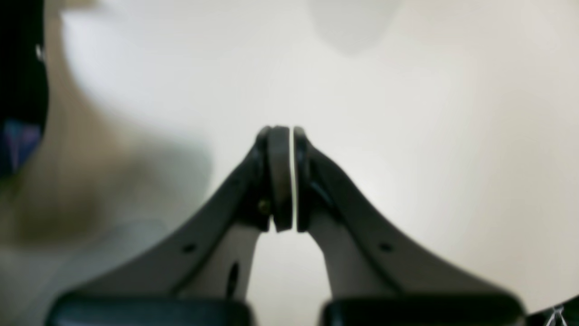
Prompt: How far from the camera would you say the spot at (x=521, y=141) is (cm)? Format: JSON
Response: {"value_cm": 26.3}

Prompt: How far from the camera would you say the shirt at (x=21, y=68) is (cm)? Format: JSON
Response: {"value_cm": 15.7}

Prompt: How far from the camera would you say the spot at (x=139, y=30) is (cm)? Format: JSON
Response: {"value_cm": 17.9}

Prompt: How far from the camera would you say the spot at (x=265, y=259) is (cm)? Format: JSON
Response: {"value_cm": 18.4}

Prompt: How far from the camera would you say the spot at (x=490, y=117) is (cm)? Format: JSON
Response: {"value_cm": 25.6}

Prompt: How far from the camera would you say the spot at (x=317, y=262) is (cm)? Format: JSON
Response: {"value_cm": 19.4}

